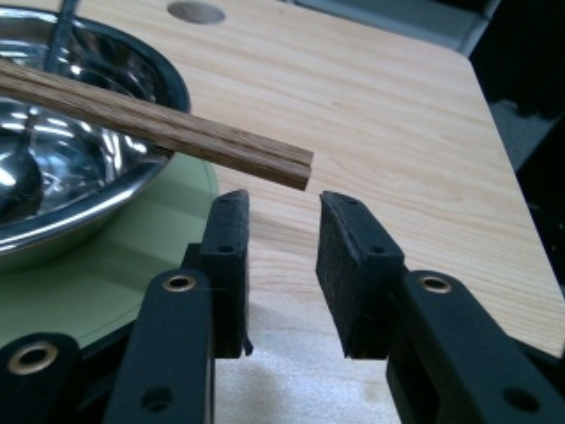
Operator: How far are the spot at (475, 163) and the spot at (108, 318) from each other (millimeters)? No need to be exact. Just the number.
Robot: 229
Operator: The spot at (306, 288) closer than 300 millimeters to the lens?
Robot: Yes
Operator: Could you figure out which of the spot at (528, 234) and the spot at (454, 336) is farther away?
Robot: spot at (528, 234)
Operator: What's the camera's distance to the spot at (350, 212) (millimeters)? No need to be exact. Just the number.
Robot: 92
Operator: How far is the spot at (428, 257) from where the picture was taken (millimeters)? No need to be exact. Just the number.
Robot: 184
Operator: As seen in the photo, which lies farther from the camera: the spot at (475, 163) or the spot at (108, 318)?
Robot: spot at (475, 163)
